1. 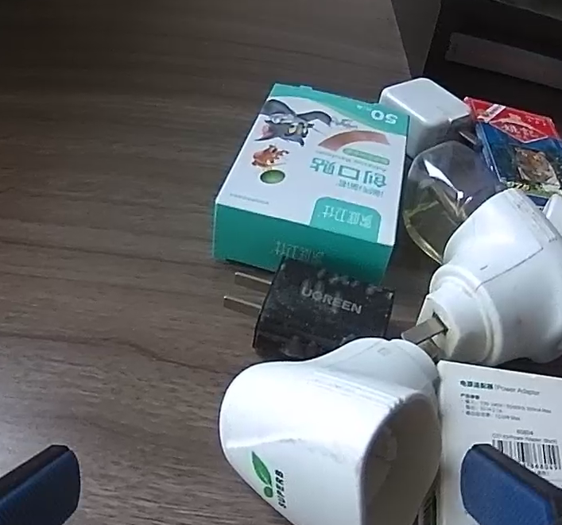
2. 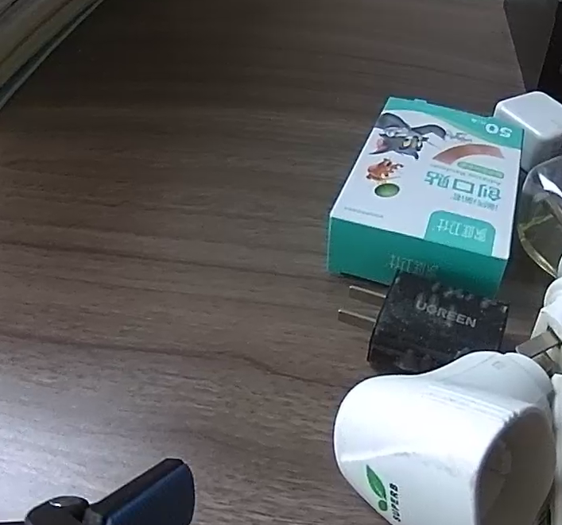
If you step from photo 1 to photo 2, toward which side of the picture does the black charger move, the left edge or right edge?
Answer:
right edge
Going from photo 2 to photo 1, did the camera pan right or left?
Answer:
right
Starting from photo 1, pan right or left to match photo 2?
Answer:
left
